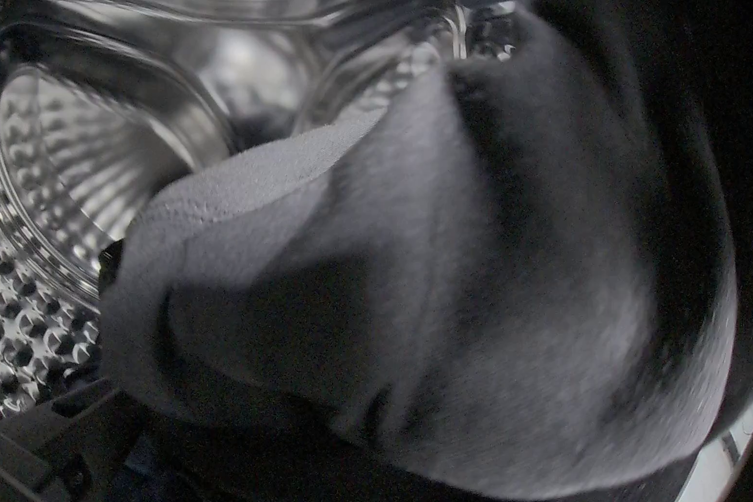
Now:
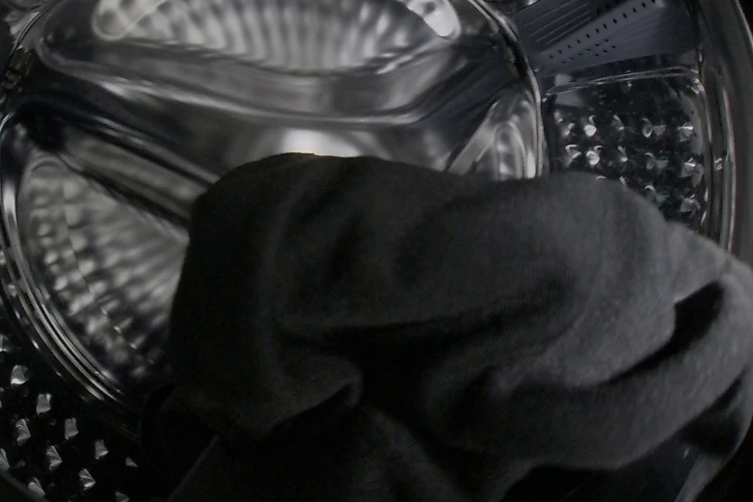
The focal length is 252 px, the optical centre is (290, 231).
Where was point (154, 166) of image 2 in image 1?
[117, 66]
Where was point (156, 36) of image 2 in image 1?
out of view
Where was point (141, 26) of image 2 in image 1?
out of view
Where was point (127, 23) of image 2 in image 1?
out of view
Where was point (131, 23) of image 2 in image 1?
out of view
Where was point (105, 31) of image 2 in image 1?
out of view
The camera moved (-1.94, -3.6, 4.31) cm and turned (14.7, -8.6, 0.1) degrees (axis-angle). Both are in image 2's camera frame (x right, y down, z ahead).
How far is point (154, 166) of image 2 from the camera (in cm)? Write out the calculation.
Same point in image 1: (117, 66)
Lens distortion: too large to triangulate
Depth by eye ≈ 12.2 cm
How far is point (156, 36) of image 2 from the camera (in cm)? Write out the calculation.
Same point in image 1: out of view, so can't triangulate
Depth by eye ≈ 11.8 cm
